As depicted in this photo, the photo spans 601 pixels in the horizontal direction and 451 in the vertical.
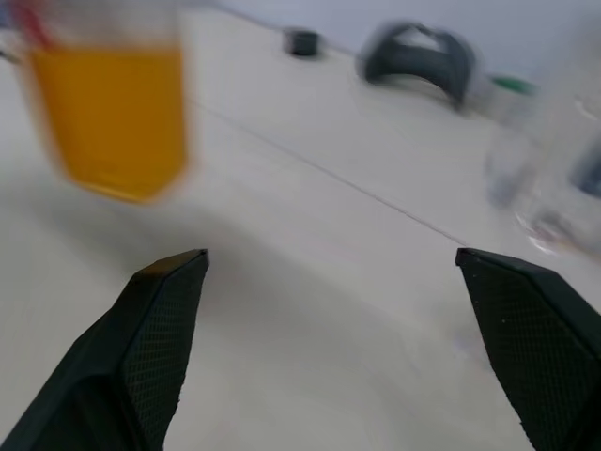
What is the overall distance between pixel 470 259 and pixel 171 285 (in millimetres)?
73

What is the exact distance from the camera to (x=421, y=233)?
10.76 inches

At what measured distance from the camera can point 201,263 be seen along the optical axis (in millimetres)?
93

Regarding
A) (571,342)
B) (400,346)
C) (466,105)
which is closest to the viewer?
(571,342)

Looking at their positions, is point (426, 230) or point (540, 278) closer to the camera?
point (540, 278)

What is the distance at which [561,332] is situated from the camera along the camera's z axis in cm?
6.3

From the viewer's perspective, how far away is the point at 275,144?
1.161 feet

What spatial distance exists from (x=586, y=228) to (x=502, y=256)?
0.290 m

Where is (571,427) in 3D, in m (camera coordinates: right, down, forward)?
(0.045, 0.033, 0.061)

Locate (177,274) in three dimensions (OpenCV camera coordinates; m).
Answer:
(-0.026, 0.010, 0.077)

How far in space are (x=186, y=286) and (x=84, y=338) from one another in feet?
0.081

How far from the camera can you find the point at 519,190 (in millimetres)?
339

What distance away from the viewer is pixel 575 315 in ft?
0.210

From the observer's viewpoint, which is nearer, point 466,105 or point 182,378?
point 182,378

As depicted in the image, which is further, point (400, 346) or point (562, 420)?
point (400, 346)

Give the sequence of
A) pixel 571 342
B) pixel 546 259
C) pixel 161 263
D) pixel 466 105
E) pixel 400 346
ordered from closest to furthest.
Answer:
pixel 571 342 → pixel 161 263 → pixel 400 346 → pixel 546 259 → pixel 466 105

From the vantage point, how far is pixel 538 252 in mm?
276

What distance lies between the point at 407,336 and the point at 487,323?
0.393 ft

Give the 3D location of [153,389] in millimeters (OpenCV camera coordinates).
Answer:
(-26, 29, 65)

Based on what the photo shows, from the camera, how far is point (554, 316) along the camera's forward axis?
0.065 metres

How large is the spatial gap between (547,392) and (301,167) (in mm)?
277

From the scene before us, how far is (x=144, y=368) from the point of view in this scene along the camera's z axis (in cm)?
6.2
